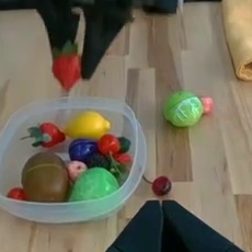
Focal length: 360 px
### Say the depth of the green ball near (183, 107). I need it in mm.
450 millimeters

### For a 100 millimeters opening, is the green ball near (183, 107) narrow enough? Write 1 for yes and 0 for no.
1

